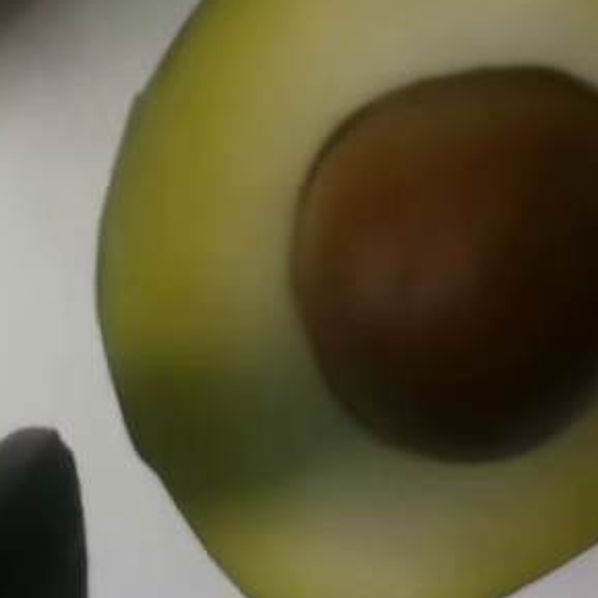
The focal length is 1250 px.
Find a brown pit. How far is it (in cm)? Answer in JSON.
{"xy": [476, 247], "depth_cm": 10.8}
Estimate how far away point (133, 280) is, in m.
0.120
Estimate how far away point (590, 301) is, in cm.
11.2
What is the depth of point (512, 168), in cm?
11.0
